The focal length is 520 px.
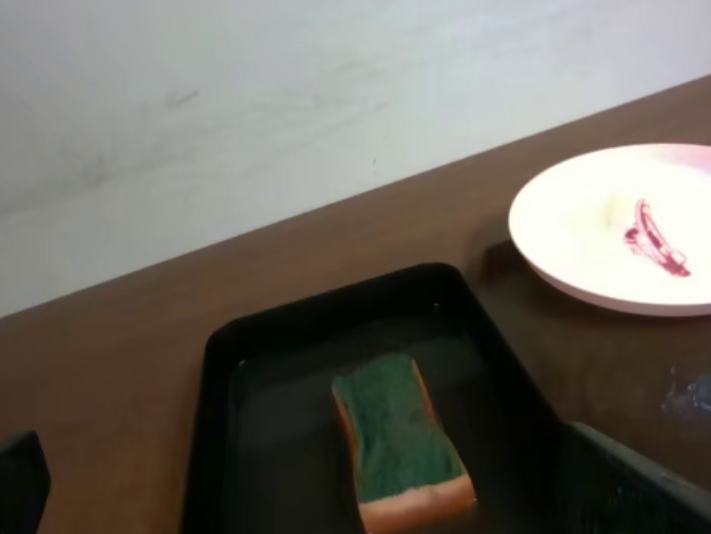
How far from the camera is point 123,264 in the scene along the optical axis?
24.29 inches

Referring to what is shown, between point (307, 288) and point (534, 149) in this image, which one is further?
point (534, 149)

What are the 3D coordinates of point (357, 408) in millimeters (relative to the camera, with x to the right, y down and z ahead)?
(0, 81, 298)

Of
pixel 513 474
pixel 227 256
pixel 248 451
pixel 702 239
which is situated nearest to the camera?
pixel 513 474

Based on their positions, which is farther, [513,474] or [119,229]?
[119,229]

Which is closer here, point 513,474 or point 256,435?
point 513,474

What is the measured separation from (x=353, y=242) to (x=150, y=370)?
234mm

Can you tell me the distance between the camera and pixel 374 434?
0.915 feet

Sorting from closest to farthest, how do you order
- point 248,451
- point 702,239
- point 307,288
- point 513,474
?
point 513,474 < point 248,451 < point 702,239 < point 307,288

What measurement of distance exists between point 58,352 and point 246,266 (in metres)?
0.21

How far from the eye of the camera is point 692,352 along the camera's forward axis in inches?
12.27

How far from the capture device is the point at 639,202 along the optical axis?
0.42m

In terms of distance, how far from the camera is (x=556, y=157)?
1.925 feet

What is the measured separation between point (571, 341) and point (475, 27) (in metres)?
0.40

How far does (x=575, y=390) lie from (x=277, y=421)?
0.18m

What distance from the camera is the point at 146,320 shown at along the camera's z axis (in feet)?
1.67

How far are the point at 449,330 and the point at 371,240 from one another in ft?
0.59

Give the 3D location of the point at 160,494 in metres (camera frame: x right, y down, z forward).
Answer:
(-0.122, 0.143, 0.312)

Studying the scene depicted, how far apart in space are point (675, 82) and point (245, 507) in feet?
2.27

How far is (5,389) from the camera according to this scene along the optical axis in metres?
0.46

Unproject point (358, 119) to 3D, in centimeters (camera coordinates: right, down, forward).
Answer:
(0.2, -17.1, 60.4)

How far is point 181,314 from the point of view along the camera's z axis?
0.50 m

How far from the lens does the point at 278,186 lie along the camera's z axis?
61.8cm
